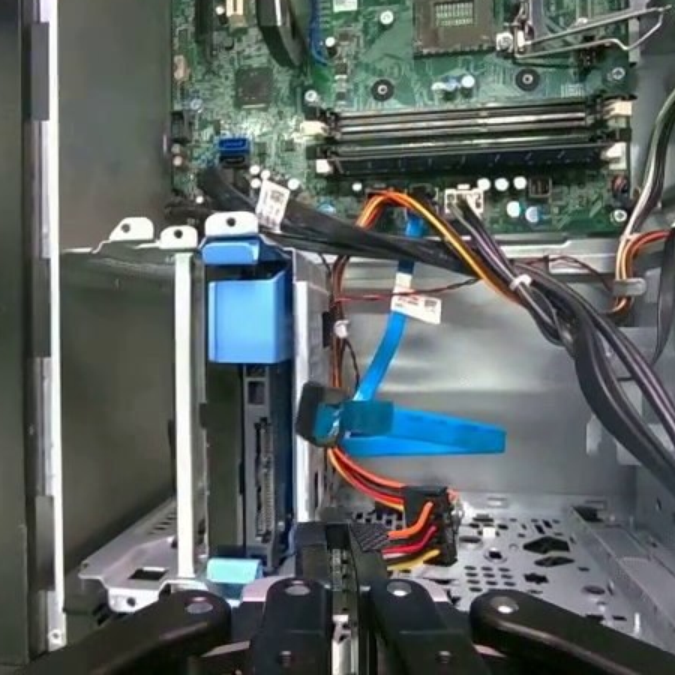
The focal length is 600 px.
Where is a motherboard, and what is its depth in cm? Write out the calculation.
Pixel: (444, 78)
Opposite edges: (174, 95), (629, 95)
Apparent size = 629 - 174 = 455 px
Physical size ≈ 24.2 cm
Depth = focal length × physical size / apparent size = 600 × 24.2 / 455 = 31.9 cm
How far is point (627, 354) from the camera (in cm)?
22.5
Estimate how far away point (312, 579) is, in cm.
11.9
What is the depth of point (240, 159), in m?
0.326
